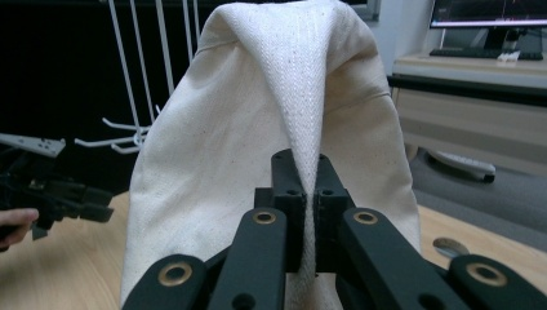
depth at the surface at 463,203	152.1 cm
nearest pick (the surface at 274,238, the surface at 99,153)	the surface at 274,238
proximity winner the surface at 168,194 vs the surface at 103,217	the surface at 168,194
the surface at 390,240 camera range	6.2 cm
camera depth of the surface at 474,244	43.9 cm
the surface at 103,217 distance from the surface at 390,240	44.7 cm
